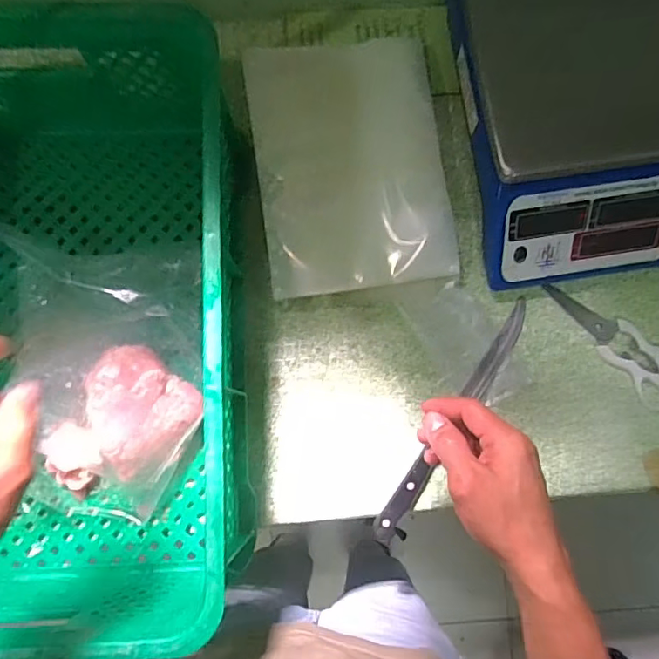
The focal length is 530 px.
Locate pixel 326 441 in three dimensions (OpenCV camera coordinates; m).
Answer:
(-0.002, 0.122, 0.565)

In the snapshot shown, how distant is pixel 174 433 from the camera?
525 mm

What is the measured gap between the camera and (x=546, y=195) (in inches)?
19.84

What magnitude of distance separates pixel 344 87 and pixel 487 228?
21.7cm

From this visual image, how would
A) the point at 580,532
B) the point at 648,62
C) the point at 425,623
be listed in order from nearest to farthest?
the point at 648,62, the point at 425,623, the point at 580,532

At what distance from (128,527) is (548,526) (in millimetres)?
415

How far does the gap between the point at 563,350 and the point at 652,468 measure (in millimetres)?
160

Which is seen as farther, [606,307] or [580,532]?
[580,532]

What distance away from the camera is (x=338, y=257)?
57.8cm

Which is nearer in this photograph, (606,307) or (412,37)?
(606,307)

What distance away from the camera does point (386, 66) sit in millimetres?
591

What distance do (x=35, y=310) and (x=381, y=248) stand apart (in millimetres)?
361

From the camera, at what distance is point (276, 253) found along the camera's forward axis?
0.587m

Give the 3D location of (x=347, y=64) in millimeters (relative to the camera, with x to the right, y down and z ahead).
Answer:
(21, -280, 587)

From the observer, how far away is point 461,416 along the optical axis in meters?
0.398

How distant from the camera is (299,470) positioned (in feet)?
1.842

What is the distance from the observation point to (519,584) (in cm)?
33.9

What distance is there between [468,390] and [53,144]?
1.748 ft

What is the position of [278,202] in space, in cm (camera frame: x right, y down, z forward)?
(-5.3, -13.6, 59.5)

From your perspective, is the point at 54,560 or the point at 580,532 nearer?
the point at 54,560

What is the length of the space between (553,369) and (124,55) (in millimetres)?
524

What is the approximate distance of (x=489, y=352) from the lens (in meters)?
0.567

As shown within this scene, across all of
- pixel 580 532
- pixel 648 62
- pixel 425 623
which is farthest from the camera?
pixel 580 532
